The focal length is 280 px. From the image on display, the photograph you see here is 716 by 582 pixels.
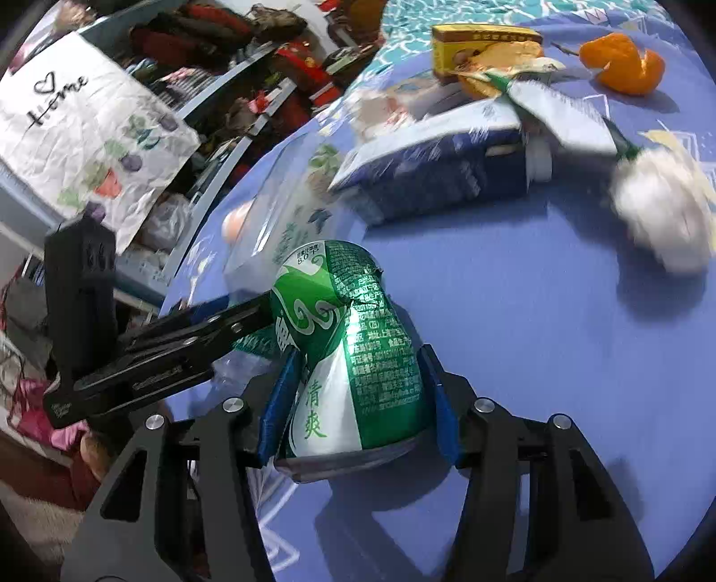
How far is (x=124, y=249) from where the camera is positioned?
2.240ft

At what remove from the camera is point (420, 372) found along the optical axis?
0.10 meters

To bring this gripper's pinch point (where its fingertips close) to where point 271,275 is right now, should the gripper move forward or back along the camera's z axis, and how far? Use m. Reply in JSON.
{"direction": "forward", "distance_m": 0.032}

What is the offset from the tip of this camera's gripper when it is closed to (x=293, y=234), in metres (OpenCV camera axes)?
(-0.043, -0.071, 0.043)

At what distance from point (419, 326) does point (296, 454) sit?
0.09m

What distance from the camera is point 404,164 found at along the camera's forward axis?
149 mm

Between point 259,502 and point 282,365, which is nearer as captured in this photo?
point 282,365

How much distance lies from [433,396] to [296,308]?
2.41 inches

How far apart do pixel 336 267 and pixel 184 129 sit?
127.9 cm

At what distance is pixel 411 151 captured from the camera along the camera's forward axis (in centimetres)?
14.3

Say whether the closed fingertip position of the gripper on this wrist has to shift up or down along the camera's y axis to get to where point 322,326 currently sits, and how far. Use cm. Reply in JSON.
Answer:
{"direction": "up", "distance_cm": 2.2}

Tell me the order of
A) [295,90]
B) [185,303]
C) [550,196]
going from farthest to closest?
[295,90]
[185,303]
[550,196]

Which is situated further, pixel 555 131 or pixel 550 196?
pixel 550 196

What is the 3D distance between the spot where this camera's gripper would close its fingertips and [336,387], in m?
0.05

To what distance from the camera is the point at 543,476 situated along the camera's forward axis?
48mm

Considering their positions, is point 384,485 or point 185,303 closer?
point 384,485

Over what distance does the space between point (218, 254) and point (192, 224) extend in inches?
27.80

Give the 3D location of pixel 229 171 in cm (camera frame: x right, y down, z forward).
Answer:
(-61.1, -55.2, 112.9)

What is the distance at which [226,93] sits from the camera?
3.953ft

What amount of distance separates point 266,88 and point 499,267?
2089 millimetres

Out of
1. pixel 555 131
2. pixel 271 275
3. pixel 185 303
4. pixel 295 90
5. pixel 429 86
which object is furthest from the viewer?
pixel 295 90

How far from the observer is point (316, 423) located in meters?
0.08

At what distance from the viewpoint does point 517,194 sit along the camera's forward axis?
13.5cm

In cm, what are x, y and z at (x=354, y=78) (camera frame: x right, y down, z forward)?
(-2.8, -142.7, 148.9)

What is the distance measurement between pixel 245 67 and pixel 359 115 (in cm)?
181.3

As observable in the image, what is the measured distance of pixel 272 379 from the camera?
8.7 centimetres

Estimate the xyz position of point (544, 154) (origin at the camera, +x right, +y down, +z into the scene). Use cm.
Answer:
(10.4, -7.4, 11.5)
